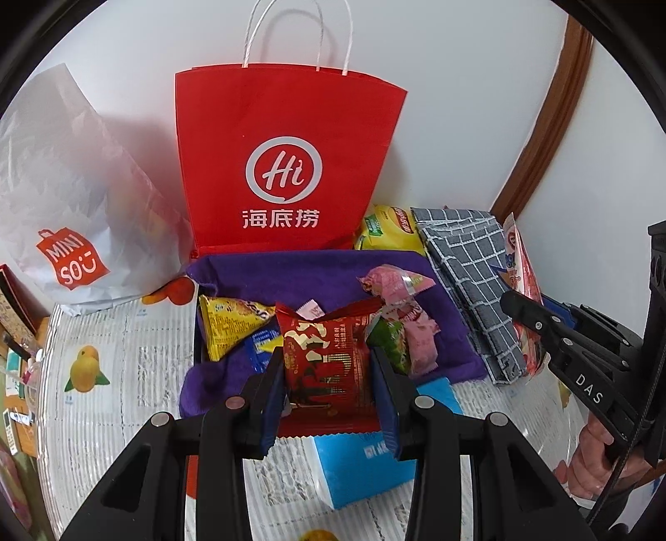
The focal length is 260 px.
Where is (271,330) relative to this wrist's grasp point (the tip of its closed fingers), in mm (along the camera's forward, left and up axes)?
(148, 64, -11)

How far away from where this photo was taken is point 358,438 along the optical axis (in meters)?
0.18

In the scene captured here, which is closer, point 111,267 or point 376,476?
point 376,476

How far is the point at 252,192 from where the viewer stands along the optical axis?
26.3 centimetres

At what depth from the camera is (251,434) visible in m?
0.07

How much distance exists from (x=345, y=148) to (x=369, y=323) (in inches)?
8.23

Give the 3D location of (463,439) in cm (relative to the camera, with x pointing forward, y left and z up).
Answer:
(6.0, -4.1, -4.6)

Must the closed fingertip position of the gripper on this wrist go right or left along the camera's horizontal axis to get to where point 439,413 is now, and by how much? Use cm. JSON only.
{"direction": "right", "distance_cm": 3.5}

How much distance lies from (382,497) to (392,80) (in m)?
0.53

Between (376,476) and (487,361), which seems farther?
(487,361)

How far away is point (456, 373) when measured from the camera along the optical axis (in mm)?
270

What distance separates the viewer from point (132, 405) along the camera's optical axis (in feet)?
0.65

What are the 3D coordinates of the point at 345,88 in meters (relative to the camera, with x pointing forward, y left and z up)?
(0.186, -0.016, 0.190)

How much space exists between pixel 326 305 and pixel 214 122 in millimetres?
254

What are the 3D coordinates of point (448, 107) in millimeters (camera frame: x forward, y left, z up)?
(322, -207, 312)

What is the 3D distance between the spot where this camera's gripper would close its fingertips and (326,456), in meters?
0.11

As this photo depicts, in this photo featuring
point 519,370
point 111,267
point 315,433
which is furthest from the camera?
point 519,370

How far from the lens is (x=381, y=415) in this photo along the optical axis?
0.284 feet

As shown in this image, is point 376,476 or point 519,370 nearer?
point 376,476

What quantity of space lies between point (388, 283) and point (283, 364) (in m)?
0.23

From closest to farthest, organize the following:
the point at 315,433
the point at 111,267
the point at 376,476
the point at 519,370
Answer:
the point at 315,433
the point at 376,476
the point at 111,267
the point at 519,370

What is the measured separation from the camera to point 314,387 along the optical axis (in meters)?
0.10

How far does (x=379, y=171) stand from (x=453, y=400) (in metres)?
0.27

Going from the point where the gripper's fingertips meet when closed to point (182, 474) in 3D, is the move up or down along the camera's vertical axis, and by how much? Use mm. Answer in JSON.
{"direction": "down", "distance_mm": 22}

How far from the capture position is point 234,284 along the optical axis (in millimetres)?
326

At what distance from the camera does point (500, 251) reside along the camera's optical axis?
43.7 cm

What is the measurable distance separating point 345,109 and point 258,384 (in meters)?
0.25
